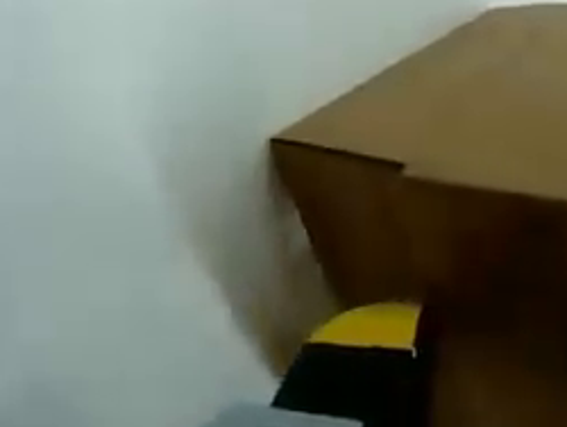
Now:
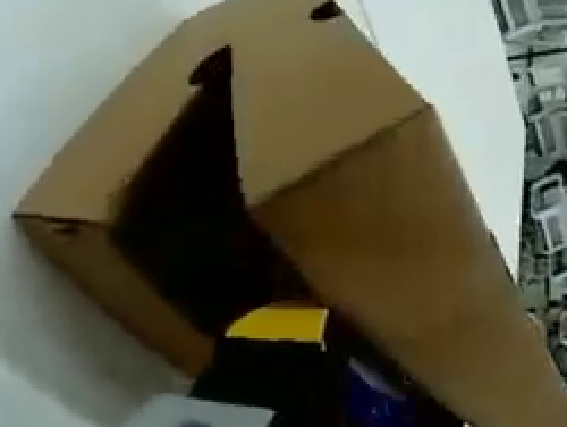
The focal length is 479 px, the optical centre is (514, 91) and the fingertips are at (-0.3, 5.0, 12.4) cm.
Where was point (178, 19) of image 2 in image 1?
[474, 8]
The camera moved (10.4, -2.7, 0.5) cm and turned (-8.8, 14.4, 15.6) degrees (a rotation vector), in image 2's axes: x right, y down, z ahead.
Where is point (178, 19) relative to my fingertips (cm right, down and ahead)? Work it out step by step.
Match in image 1: (474, 8)
Lens distortion: too large to triangulate
Depth ≈ 21.5 cm
Right of the camera ≈ -18.6 cm
Down from the camera ≈ -4.0 cm
Offset = (right, down, depth) - fingertips = (-18.6, -4.0, 21.5) - (-0.3, 5.0, 12.4) = (-18.3, -9.0, 9.1) cm
If I closed now, would that point be between the fingertips? no
